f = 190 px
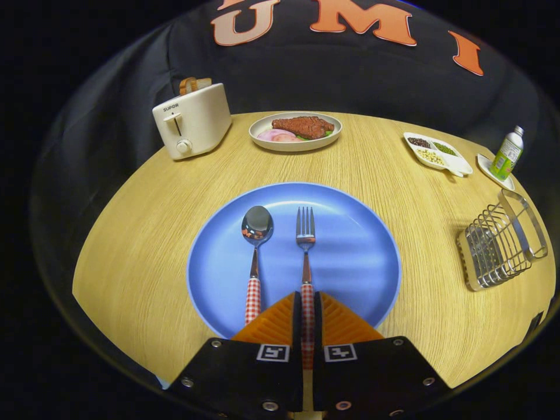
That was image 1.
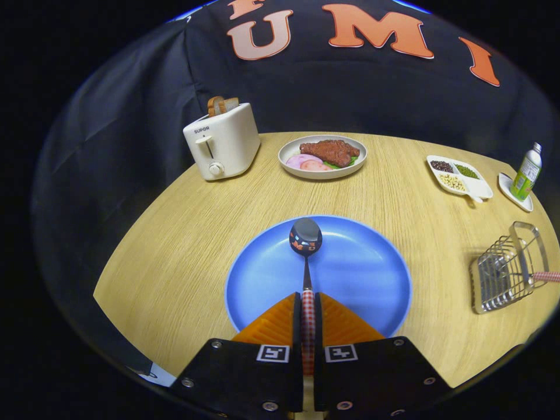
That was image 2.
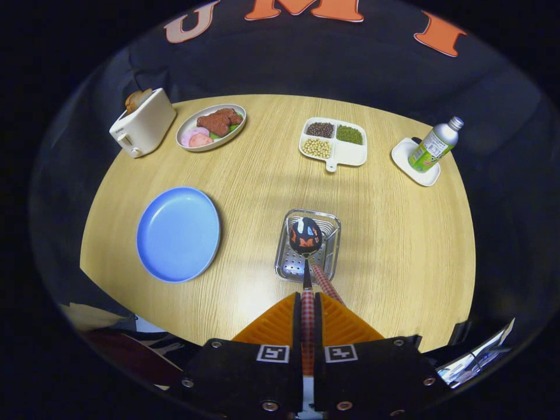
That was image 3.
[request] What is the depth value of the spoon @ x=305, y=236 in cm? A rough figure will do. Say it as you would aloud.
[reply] Nineteen centimetres.
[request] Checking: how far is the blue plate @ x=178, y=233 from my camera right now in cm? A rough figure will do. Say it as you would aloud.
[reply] Thirty-five centimetres.
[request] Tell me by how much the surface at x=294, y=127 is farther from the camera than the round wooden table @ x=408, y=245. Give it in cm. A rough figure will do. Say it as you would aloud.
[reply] Fifteen centimetres.
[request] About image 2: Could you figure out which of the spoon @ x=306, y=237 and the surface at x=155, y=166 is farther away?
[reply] The surface at x=155, y=166.
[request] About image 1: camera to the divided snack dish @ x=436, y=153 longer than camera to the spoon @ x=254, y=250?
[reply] Yes.
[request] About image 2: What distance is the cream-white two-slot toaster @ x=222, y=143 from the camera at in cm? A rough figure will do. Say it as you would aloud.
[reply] Thirty-six centimetres.
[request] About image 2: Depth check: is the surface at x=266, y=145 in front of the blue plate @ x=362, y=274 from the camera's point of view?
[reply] No.
